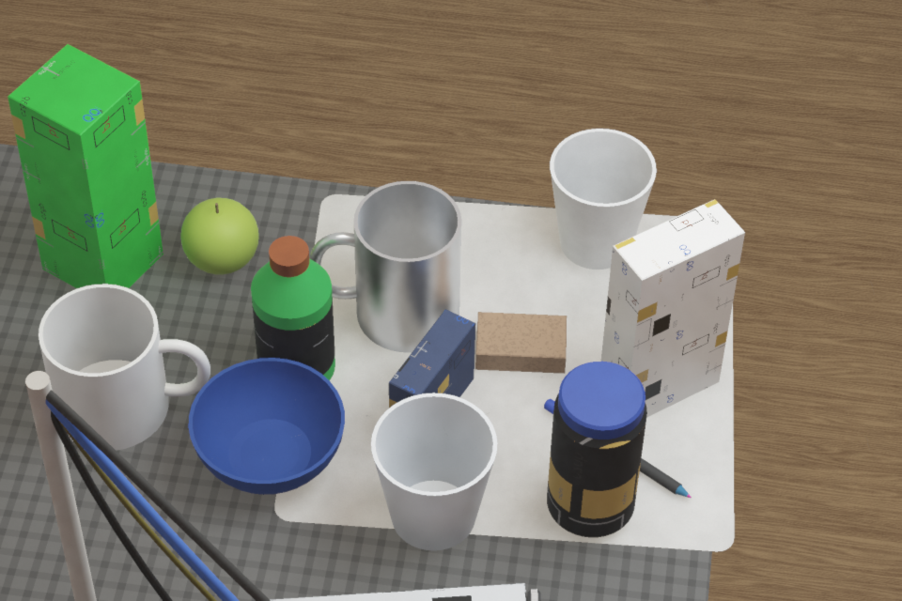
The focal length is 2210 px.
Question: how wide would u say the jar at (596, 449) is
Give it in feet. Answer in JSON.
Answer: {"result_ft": 0.2}

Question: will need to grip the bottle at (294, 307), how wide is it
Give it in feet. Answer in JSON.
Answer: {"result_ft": 0.2}

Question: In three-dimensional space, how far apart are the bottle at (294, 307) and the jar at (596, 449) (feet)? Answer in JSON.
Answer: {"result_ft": 0.9}

